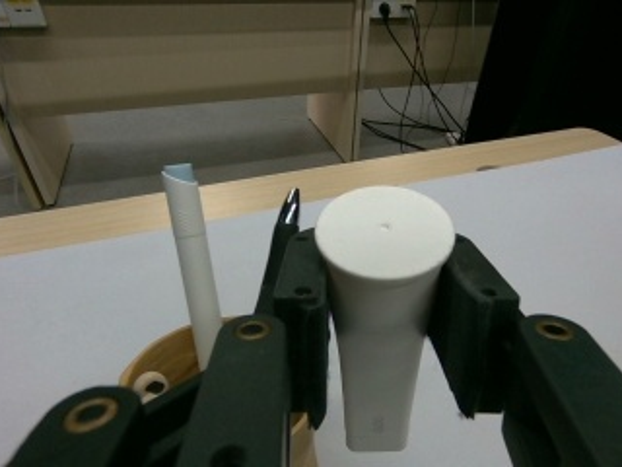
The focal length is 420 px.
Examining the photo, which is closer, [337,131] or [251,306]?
[251,306]

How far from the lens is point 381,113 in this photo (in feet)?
6.907

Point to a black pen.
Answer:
(280,250)

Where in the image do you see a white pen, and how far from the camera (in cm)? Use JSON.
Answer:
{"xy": [191, 257], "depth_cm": 16.9}

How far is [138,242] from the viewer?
0.361m

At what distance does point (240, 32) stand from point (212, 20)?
0.094m

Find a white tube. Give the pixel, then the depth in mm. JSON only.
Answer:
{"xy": [381, 292], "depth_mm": 80}

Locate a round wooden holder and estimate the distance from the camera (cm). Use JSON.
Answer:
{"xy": [160, 366], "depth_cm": 18.1}

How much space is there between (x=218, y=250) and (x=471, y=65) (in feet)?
5.654

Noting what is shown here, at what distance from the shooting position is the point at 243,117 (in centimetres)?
231.9

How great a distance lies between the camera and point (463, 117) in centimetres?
199.9

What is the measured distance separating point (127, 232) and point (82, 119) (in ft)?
7.175

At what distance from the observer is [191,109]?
2402 mm

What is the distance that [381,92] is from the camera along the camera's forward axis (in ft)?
6.839

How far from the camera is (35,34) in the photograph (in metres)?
1.318

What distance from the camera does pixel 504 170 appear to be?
0.471 m

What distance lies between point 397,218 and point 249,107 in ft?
8.161

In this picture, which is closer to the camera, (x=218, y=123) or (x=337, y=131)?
(x=337, y=131)

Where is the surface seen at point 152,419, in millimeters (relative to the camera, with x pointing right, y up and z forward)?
(-24, -28, 66)

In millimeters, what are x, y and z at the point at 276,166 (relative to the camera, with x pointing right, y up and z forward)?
(-147, 298, 1885)
